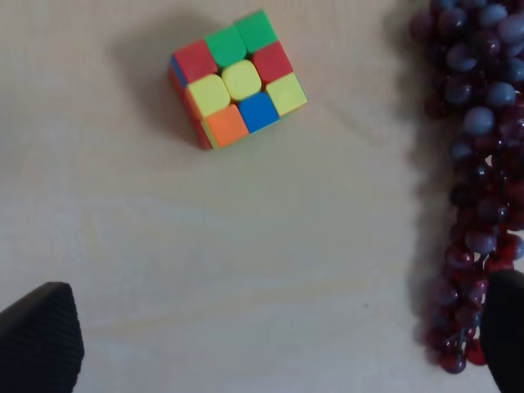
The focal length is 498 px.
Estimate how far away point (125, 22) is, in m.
0.297
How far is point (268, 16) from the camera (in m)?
0.318
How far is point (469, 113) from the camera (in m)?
0.319
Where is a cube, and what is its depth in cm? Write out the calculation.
Pixel: (236, 78)
Endpoints: (212, 34), (258, 130)
Span in the image = √((258 - 212)² + (130 - 34)²) = 106 px
Actual span ≈ 5.5 cm
Depth = focal length · actual span / span in the image = 498 · 5.5 / 106 = 25.8 cm
